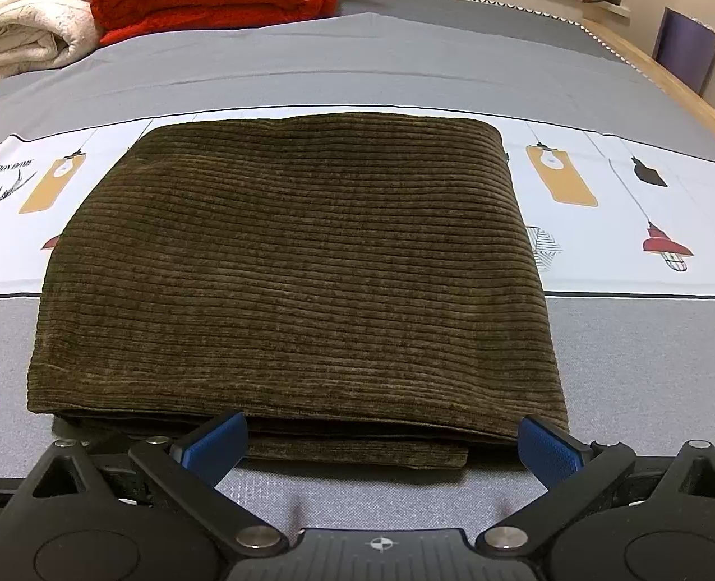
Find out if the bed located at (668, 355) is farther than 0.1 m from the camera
Yes

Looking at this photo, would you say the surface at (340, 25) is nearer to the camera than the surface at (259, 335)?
No

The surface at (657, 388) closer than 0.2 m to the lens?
No

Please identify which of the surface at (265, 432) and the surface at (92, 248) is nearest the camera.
The surface at (265, 432)

